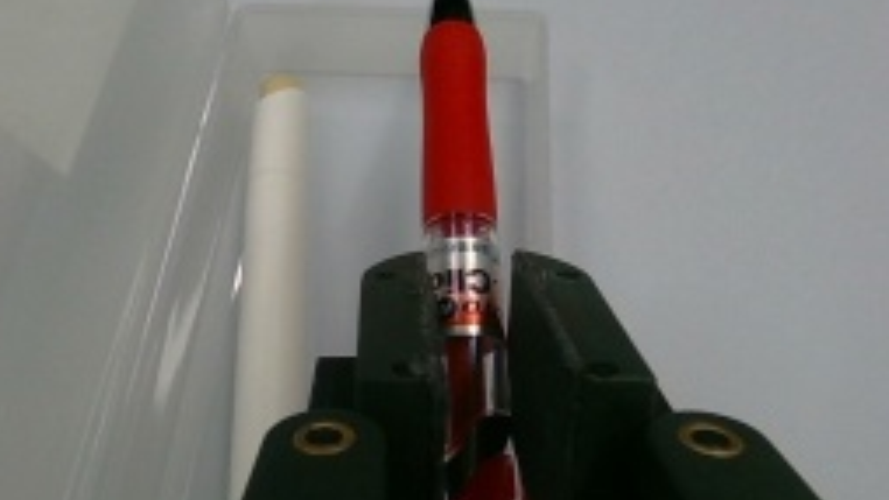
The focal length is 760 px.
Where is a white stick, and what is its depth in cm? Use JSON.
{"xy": [271, 396], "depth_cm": 13.8}
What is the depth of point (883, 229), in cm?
16.2
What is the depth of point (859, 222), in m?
0.163
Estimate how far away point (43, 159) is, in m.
0.131
